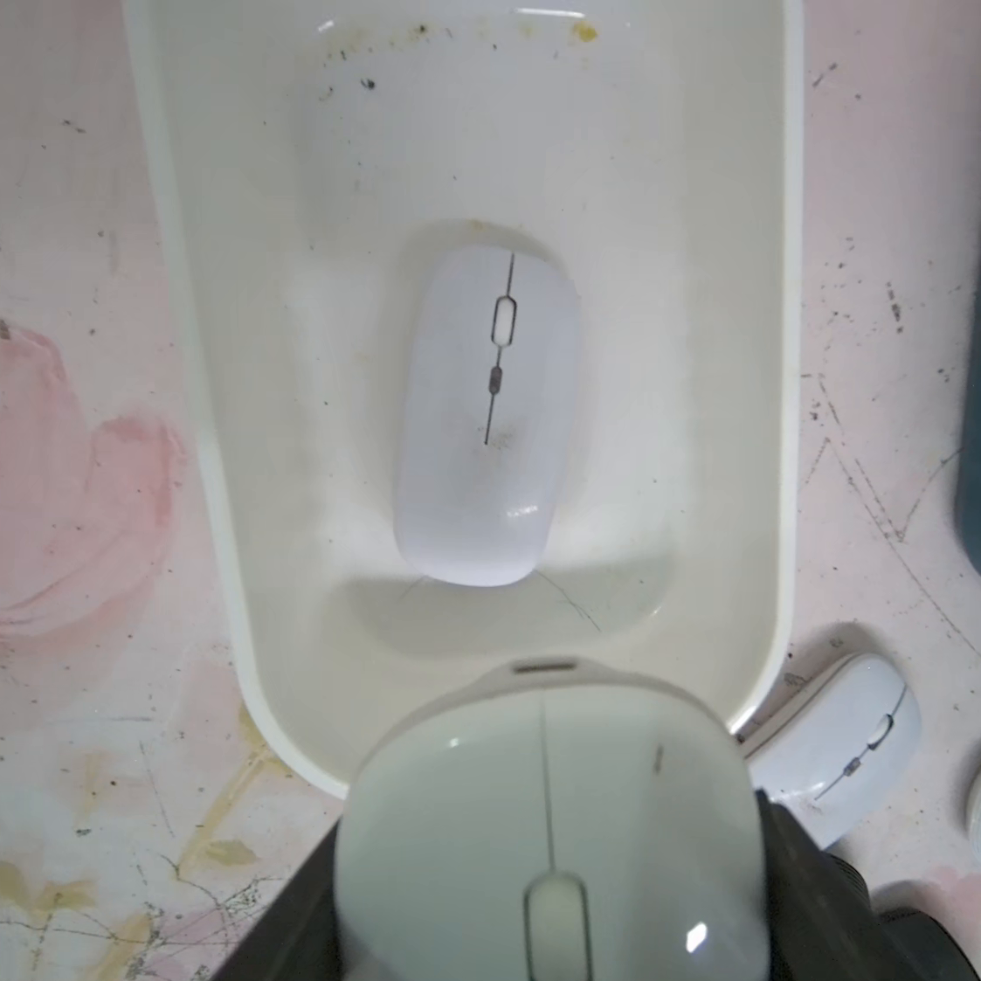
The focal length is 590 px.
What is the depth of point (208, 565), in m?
0.219
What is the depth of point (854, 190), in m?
0.226
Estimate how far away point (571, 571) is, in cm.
23.5
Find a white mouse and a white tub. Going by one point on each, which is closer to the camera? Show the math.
White mouse: pixel (555, 916), depth ≈ 7.1 cm
White tub: pixel (781, 364), depth ≈ 16.7 cm
Compare the depths: 7.1 < 16.7
Closer: white mouse
